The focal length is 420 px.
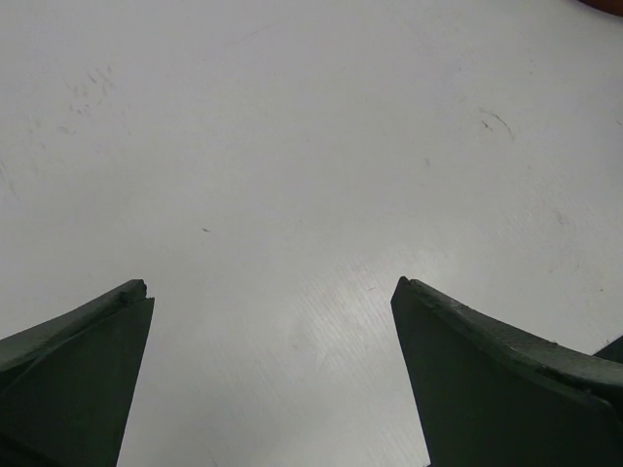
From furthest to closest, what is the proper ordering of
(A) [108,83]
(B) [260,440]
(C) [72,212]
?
(A) [108,83] → (C) [72,212] → (B) [260,440]

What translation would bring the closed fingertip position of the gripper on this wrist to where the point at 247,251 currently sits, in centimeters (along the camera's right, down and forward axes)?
(-4.7, -0.3, 24.1)

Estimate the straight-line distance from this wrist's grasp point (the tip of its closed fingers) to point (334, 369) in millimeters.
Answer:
242

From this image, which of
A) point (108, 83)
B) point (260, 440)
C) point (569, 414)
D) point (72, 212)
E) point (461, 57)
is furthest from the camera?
point (461, 57)

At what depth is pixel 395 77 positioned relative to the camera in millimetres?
453

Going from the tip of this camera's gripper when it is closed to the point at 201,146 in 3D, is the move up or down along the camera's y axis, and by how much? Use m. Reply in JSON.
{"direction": "up", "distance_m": 0.106}

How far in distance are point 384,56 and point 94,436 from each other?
1.480ft

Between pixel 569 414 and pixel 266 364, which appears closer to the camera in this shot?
pixel 569 414

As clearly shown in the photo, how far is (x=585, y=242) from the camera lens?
419 millimetres

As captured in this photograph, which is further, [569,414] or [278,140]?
[278,140]

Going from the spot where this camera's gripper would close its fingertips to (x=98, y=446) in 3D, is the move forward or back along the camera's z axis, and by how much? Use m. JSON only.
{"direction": "back", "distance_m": 0.048}

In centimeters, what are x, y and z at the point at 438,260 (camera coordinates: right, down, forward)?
(11.7, 2.5, 40.2)

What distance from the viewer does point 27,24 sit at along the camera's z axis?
17.21 inches

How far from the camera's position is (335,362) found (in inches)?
14.55

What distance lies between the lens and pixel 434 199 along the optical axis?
16.46 inches

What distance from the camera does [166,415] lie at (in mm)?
346

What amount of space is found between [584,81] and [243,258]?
16.08 inches

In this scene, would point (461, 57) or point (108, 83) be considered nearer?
point (108, 83)

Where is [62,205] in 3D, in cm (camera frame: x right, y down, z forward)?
(-23.8, -2.7, 38.6)

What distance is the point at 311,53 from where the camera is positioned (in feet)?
1.486

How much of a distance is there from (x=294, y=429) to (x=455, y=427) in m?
0.279

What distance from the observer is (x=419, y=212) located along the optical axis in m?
0.413

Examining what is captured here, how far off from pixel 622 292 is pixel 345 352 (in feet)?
0.874

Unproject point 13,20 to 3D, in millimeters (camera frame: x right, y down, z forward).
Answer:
(-326, -233, 437)

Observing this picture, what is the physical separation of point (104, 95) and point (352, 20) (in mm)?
278

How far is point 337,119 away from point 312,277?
0.165m

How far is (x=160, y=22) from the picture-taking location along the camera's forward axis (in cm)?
45.0
